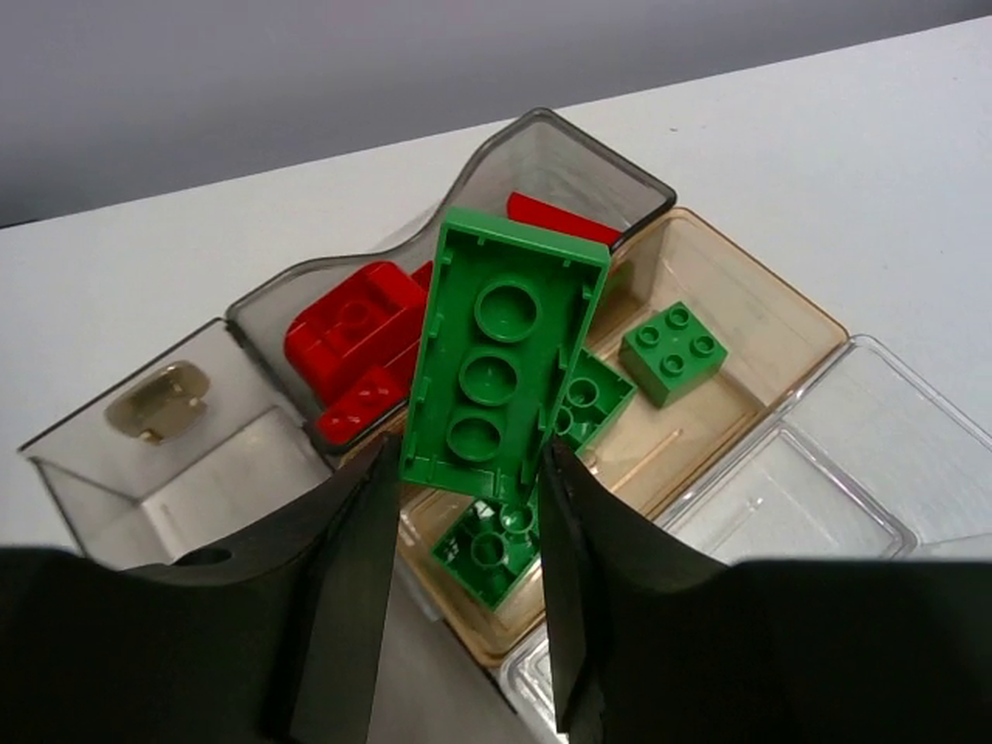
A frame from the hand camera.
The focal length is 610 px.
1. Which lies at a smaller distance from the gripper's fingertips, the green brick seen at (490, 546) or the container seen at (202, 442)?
The green brick
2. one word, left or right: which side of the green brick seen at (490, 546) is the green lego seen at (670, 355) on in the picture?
Right
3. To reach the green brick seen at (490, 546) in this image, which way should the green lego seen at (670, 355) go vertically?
Down
